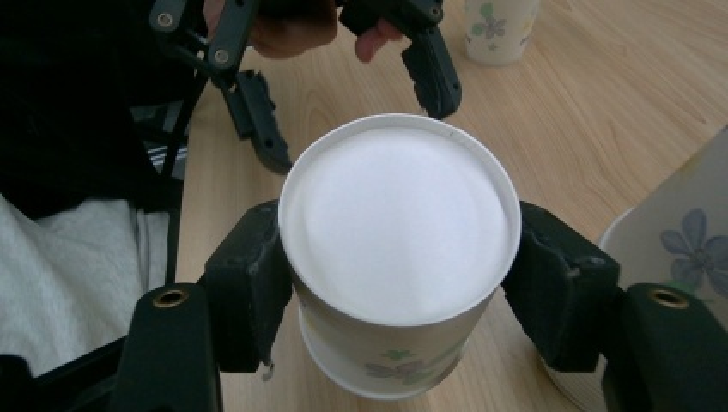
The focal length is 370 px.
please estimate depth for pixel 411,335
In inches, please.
Depth: 2.9 inches.
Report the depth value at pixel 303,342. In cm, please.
Estimated at 23.1 centimeters.
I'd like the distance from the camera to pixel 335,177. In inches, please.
The depth is 3.6 inches.
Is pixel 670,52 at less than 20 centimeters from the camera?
No
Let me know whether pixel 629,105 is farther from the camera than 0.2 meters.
Yes
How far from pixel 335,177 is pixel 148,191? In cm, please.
31.1 centimeters
